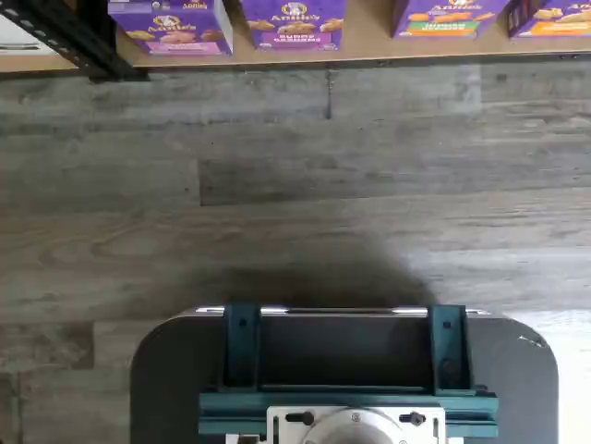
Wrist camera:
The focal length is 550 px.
The spot at column 506, row 399 or the tan shelf board located at column 369, row 47: which one is farther away from the camera?

It's the tan shelf board located at column 369, row 47.

Estimate the distance between the camera and the spot at column 161, row 265. Use centimetres.

99.0 centimeters, roughly.

quick q: the spot at column 543, row 213 under 50 centimeters from the cam?

nope

distance from camera to the spot at column 139, row 85 in centimetres?

Roughly 99.8 centimeters from the viewpoint.

Tell me how far into the scene the spot at column 72, row 176 sits, measured from the camera. Use centimetres.

About 99.8 centimeters from the camera.

